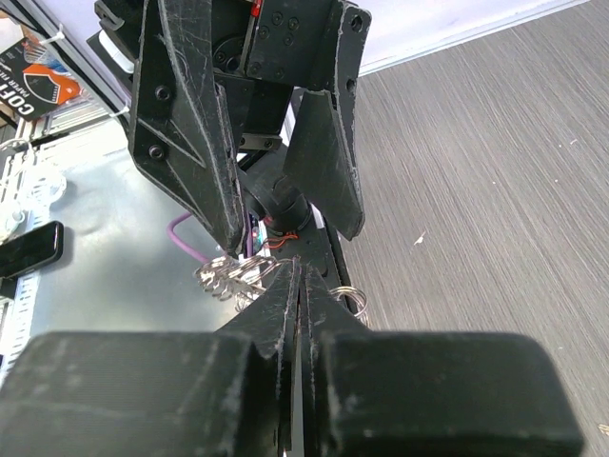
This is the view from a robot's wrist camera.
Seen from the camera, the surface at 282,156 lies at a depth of 41 centimetres.
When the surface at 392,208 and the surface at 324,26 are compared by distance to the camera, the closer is the surface at 324,26.
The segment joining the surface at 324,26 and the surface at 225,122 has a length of 9 centimetres.
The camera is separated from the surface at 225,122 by 16 centimetres.
